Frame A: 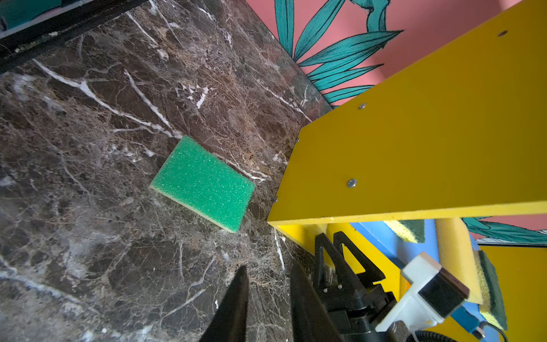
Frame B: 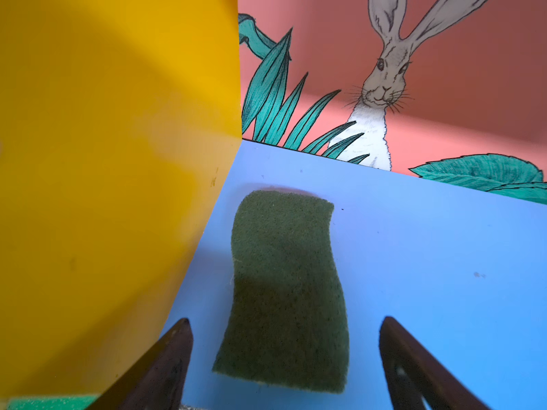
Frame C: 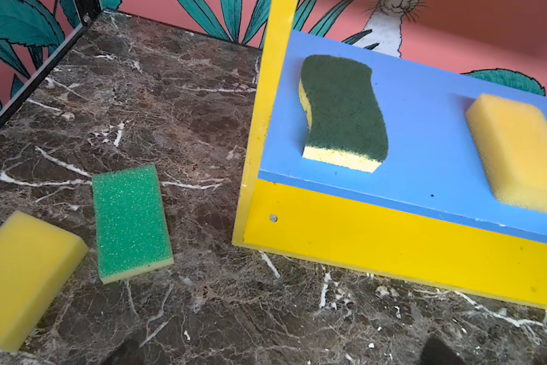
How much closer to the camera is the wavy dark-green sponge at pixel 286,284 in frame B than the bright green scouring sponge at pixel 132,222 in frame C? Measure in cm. 19.4 centimeters
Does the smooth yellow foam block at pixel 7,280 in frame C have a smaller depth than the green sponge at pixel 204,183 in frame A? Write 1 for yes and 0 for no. 0
